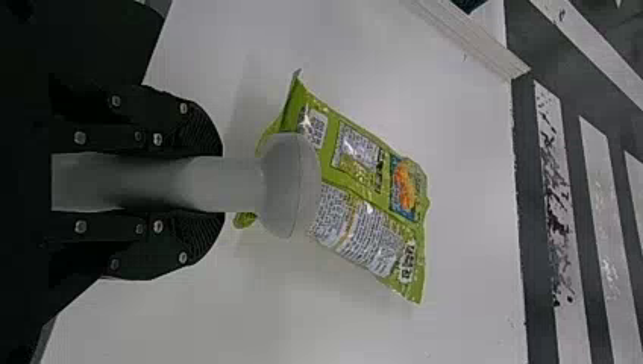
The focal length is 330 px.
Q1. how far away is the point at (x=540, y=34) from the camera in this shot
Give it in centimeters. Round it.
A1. The depth is 277 centimeters.

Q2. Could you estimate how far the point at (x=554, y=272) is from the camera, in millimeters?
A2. Depth: 2070 millimeters.

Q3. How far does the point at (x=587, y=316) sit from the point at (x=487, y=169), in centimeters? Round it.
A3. They're about 237 centimeters apart.

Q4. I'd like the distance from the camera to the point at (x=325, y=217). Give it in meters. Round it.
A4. It's about 0.29 meters away.

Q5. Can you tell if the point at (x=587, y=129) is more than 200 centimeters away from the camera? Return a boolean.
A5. True

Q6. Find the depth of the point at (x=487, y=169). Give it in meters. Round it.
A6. Around 0.56 meters.

